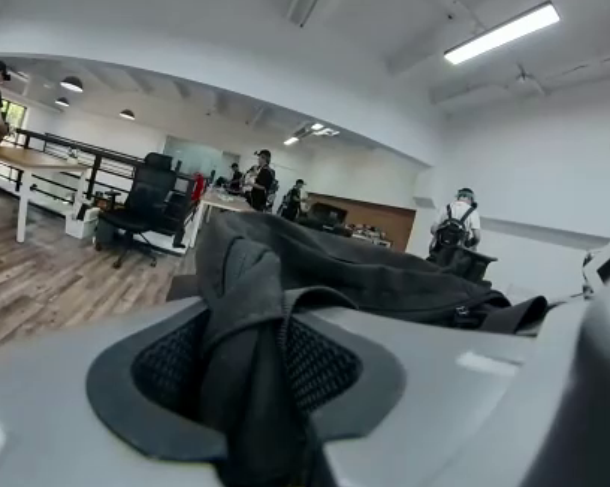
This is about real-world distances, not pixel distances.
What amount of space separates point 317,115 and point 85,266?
310.1 cm

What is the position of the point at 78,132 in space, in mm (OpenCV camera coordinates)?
(-5185, -2365, 3097)

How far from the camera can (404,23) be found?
199.8cm

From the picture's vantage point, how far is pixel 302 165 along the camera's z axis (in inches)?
212.24

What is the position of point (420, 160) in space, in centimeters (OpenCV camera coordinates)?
(191.7, -123.1, 344.1)

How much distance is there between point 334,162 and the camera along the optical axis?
18.322 ft

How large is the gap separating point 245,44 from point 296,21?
840mm

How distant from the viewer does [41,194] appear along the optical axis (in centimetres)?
171.4

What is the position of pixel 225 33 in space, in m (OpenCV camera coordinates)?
(-0.877, -2.635, 1.935)

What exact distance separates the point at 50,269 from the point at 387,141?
4.202 metres

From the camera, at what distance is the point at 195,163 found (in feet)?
15.053

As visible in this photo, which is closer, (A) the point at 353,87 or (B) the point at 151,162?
(B) the point at 151,162

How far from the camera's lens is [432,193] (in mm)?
3641

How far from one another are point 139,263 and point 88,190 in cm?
125.1

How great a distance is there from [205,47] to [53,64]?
487.6cm

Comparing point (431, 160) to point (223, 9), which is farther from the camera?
point (431, 160)

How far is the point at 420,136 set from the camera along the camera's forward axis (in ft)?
11.061

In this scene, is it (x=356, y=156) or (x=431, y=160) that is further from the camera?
(x=356, y=156)

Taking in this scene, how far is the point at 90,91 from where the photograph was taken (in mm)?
2879

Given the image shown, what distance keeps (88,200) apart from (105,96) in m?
3.563

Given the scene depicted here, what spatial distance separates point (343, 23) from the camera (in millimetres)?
2182
